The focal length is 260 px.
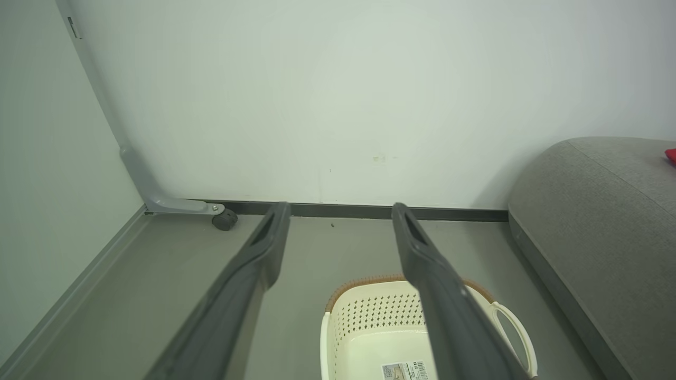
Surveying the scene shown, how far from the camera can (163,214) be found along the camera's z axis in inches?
29.82

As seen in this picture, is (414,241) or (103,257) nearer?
(414,241)

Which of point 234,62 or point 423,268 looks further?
point 234,62

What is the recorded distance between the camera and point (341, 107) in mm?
589

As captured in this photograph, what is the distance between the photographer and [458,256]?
2.291 ft

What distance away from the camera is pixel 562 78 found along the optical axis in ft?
1.798

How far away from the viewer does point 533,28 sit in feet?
1.613

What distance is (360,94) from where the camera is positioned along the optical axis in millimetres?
572

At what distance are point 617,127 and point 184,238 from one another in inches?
46.14

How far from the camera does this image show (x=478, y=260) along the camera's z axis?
0.691m

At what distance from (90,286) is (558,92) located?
3.759 ft

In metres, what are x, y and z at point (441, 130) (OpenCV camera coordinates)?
(0.251, -0.173, 0.628)

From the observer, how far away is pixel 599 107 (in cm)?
58.5

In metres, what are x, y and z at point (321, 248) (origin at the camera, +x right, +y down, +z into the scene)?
(-0.048, 0.129, 0.695)

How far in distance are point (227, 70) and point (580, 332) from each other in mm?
911

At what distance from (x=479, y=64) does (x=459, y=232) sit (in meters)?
0.457

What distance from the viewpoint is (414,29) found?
1.628 feet

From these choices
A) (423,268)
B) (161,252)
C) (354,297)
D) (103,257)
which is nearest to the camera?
(423,268)

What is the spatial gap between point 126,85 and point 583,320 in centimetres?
107.5

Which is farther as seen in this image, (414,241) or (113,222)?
(113,222)

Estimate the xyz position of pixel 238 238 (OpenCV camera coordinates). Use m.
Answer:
(-0.278, 0.104, 0.705)

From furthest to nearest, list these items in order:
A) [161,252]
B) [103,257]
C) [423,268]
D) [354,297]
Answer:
[161,252] → [103,257] → [354,297] → [423,268]

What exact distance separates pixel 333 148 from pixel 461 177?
0.368m
